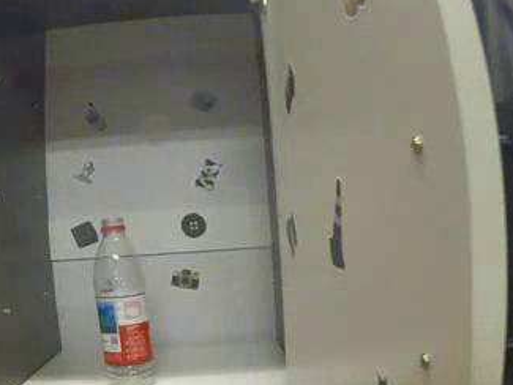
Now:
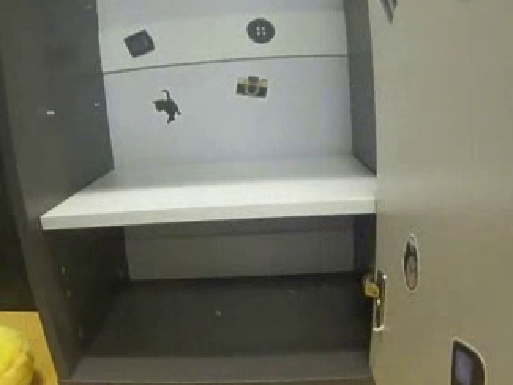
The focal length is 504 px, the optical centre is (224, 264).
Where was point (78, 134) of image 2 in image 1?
[29, 321]
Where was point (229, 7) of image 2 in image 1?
[166, 199]
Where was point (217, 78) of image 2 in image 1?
[154, 270]
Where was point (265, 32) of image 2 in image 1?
[198, 226]
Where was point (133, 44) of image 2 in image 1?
[79, 235]
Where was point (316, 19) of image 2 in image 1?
[244, 213]
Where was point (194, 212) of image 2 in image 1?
out of view
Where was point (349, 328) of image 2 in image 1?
out of view
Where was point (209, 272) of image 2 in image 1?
out of view
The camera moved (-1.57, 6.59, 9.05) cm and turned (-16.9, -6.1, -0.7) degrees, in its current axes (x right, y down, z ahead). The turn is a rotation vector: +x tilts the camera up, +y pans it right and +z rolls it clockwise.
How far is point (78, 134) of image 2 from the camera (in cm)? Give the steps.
Same point in image 1: (29, 321)
Lens distortion: too large to triangulate
Depth by eye: about 56.9 cm
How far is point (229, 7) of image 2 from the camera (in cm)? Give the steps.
Same point in image 1: (166, 199)
Lens distortion: too large to triangulate
Depth by eye: about 60.9 cm
